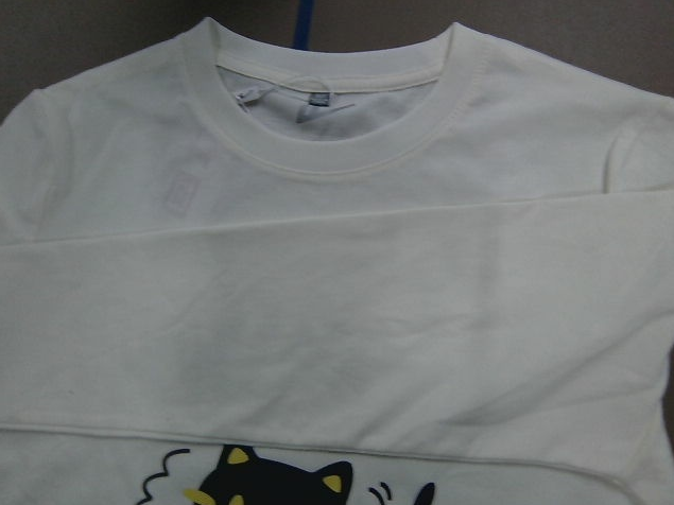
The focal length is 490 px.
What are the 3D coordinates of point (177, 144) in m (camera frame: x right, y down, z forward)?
(-0.108, -0.073, 0.332)

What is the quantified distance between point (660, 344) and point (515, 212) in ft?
0.366

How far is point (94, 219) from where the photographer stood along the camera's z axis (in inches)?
13.10

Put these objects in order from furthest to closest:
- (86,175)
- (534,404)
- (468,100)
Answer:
(86,175) → (468,100) → (534,404)

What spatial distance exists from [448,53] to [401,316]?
17.2 cm

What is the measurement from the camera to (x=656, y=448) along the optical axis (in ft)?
0.908

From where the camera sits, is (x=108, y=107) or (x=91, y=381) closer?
(x=91, y=381)

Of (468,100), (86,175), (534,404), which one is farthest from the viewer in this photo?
(86,175)

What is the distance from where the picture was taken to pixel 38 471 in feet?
1.032

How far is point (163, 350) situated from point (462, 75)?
0.854ft

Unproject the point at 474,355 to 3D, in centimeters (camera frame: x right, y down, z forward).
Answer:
(8.3, 6.2, 29.4)

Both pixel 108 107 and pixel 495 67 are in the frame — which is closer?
pixel 495 67

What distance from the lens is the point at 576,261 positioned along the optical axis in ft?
0.963

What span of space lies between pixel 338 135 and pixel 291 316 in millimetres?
121

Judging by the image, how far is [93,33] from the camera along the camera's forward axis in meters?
0.350

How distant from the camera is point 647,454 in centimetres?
27.7

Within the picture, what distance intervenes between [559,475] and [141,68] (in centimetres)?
37.3

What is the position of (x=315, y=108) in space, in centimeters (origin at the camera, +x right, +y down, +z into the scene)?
(-1.4, -9.5, 32.3)

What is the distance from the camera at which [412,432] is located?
293 mm

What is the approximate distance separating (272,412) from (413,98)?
218 mm

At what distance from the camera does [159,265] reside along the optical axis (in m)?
0.324

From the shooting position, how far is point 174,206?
0.327m

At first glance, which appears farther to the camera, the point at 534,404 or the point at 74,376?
the point at 74,376
